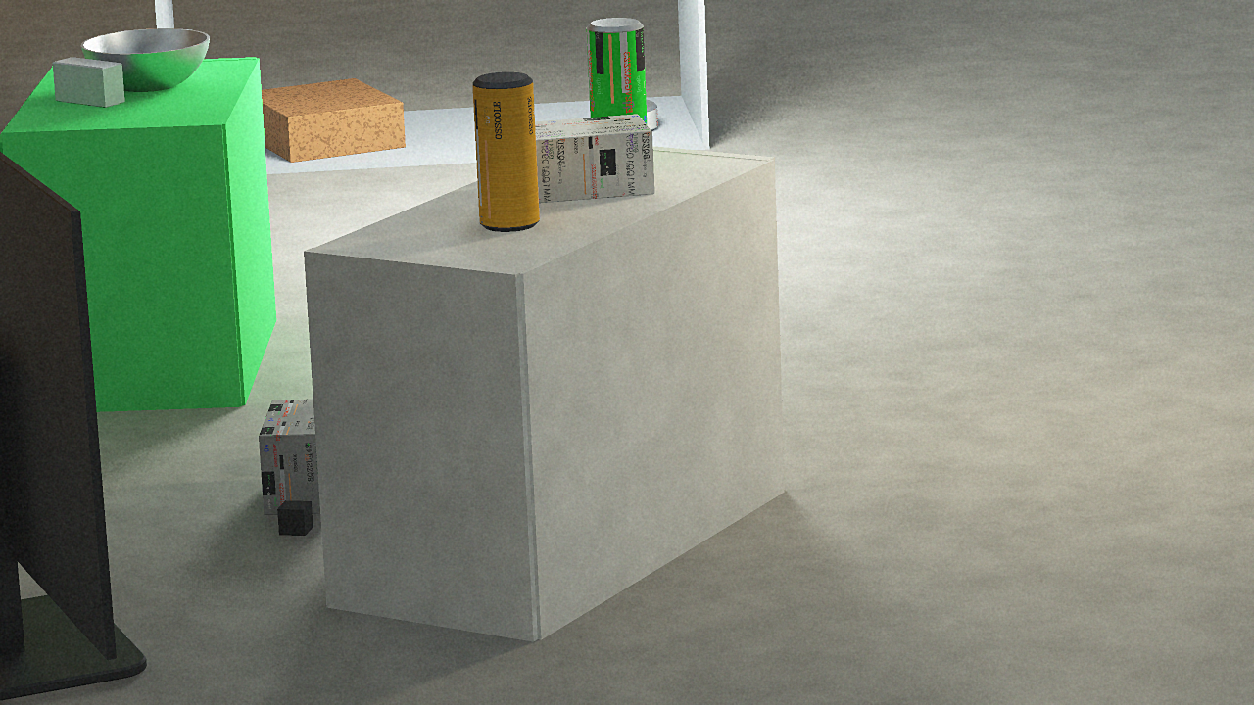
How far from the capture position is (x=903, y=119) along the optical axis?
5276 mm

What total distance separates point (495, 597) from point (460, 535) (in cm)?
6.2

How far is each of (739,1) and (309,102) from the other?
1.150m

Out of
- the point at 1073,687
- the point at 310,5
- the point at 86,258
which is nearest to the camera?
the point at 1073,687

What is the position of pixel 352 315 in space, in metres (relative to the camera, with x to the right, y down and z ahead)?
(-0.238, -0.032, 3.356)

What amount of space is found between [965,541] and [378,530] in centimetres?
55.2

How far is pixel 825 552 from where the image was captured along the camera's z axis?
3.545 m

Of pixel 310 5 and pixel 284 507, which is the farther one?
pixel 310 5

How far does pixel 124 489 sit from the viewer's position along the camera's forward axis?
3815mm

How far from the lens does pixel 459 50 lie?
5.861 meters

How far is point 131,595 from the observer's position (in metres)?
3.506

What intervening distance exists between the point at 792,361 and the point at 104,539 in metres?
1.252

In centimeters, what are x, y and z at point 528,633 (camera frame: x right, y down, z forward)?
(-8.5, 24.3, 334.8)

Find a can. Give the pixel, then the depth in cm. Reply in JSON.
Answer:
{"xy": [616, 68], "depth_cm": 359.5}

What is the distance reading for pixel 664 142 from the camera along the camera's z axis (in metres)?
5.162

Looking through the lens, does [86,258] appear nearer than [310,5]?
Yes

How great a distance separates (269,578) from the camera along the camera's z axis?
3538 mm

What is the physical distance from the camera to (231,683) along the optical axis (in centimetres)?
327.8

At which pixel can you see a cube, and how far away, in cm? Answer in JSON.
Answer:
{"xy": [295, 518], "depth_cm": 364.9}
